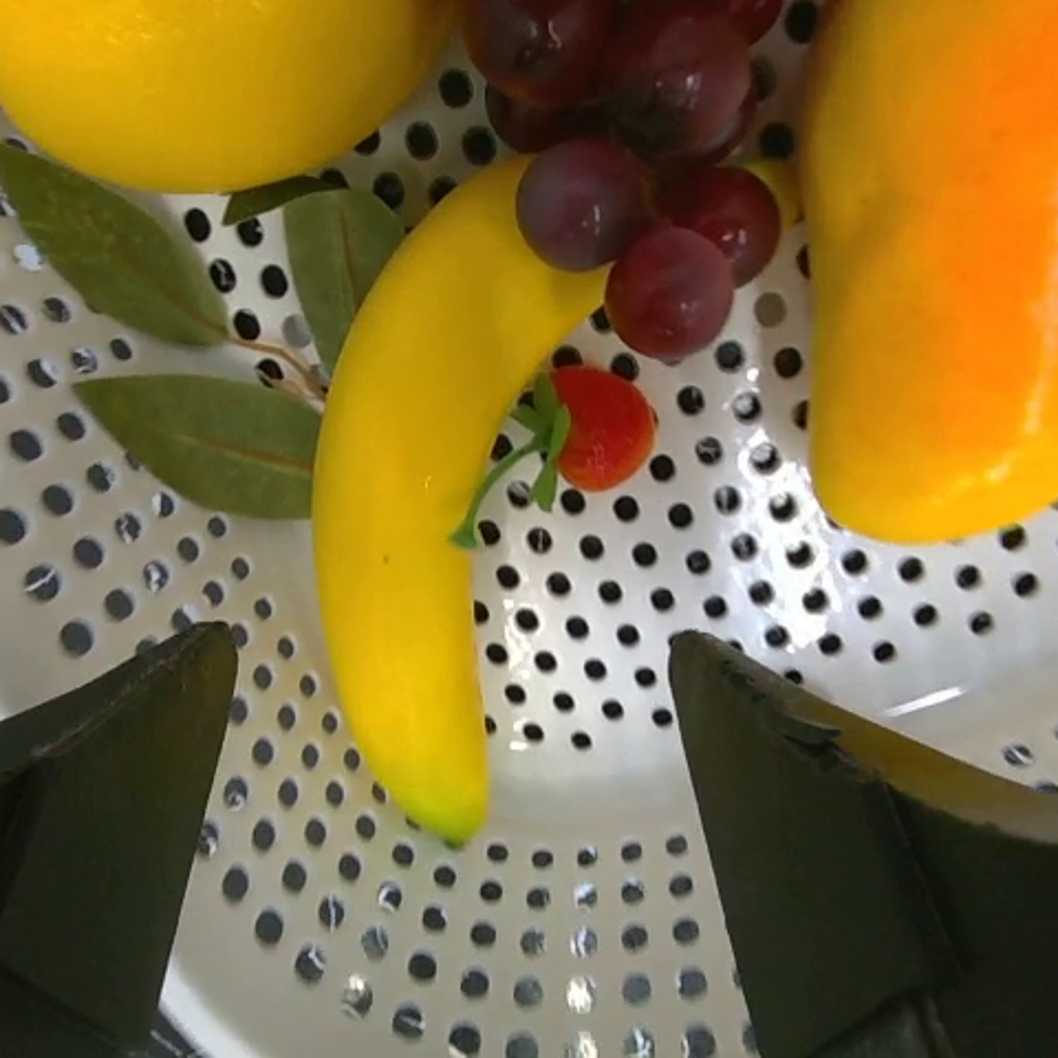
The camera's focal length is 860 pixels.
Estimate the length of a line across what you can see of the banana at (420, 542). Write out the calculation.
Actual size ≈ 12.8 cm
Opposite edges: (370, 769), (507, 160)
Apparent size = √((507 − 370)² + (769 − 160)²) = 624 px
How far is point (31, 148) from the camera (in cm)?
17.4
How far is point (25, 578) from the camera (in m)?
0.151
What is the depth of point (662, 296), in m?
0.137
